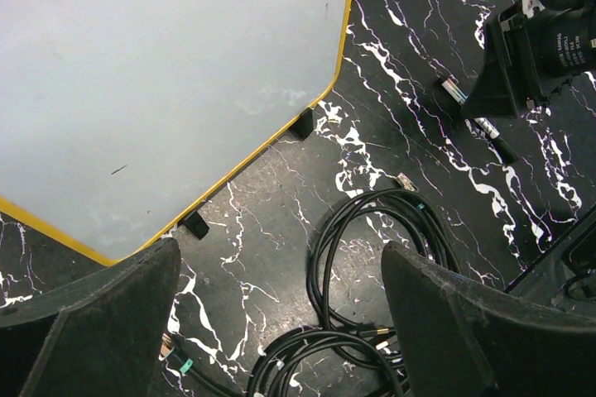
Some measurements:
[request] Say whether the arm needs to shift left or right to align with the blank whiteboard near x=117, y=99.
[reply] left
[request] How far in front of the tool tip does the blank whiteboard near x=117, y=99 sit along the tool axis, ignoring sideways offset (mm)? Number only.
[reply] 78
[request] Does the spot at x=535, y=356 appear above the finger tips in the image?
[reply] no
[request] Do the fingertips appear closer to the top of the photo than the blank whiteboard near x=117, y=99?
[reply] no
